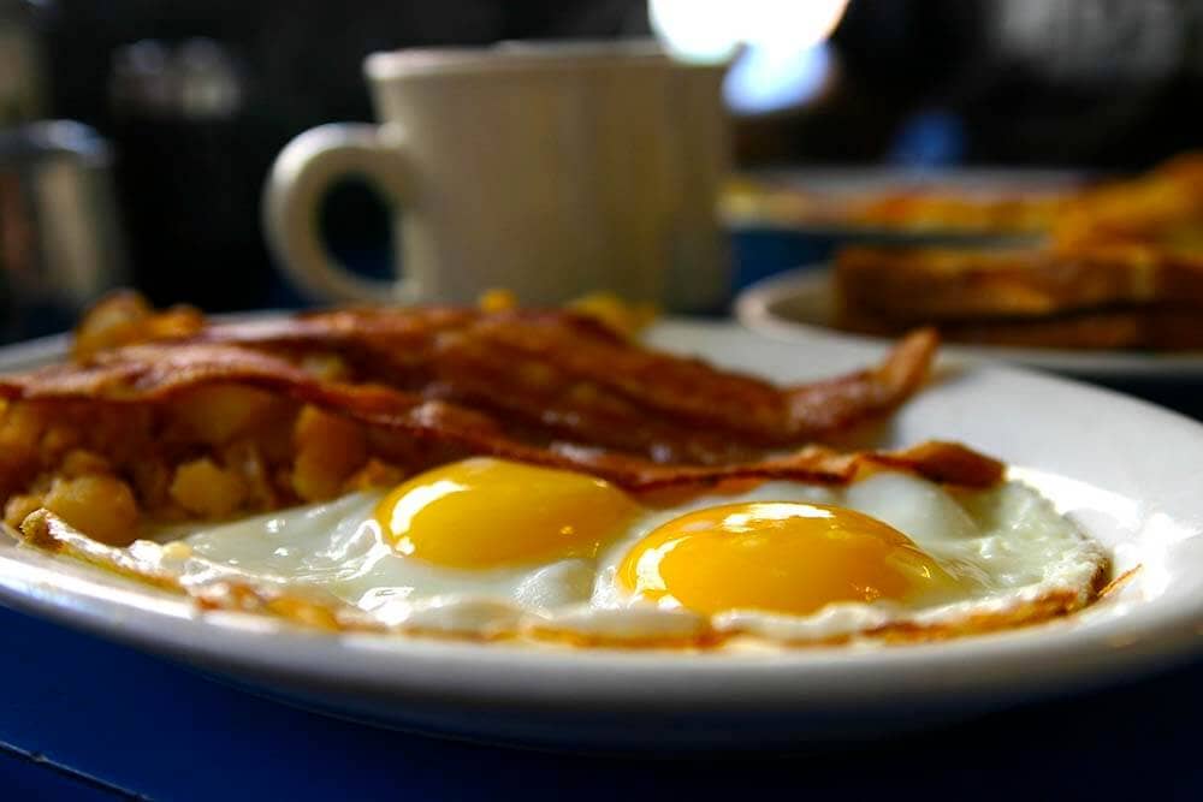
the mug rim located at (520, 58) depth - 0.431 m
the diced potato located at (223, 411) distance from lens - 0.299 m
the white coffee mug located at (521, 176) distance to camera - 0.441 m
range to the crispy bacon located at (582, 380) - 0.320 m
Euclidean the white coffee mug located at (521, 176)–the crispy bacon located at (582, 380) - 0.131 m
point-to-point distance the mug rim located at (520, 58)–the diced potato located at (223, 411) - 0.161 m
